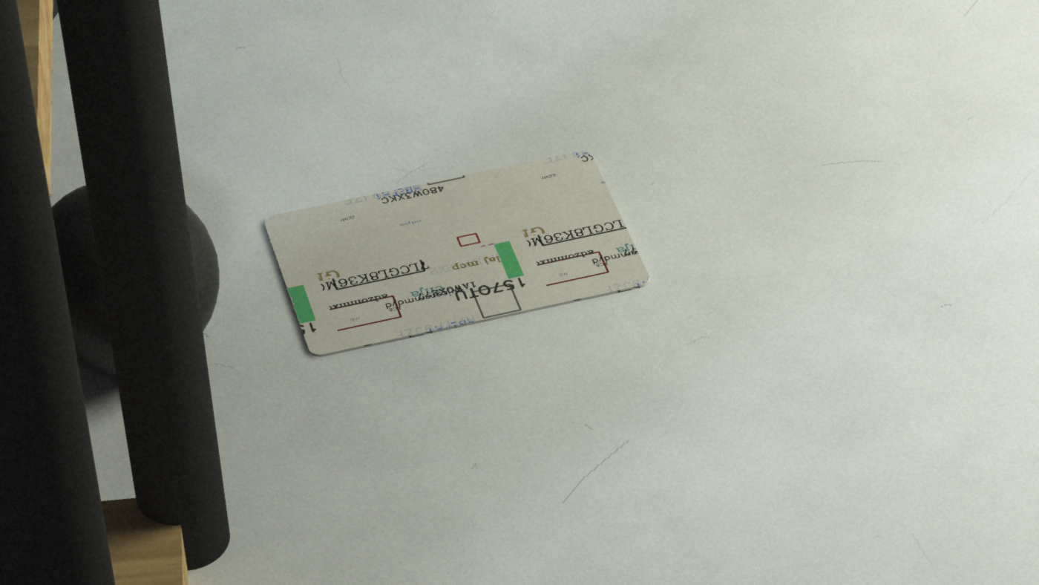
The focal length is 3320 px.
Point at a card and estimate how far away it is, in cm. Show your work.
Location: (453, 253)
Endpoints: (287, 288), (620, 216)
Size in pixels = √((620 - 287)² + (288 - 216)²) = 341 px
Actual size ≈ 8.6 cm
Distance from the camera = focal length × actual size / size in pixels = 3320 × 8.6 / 341 = 83.7 cm
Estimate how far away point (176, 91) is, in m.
0.877
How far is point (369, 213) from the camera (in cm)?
83.6
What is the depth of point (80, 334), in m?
0.769
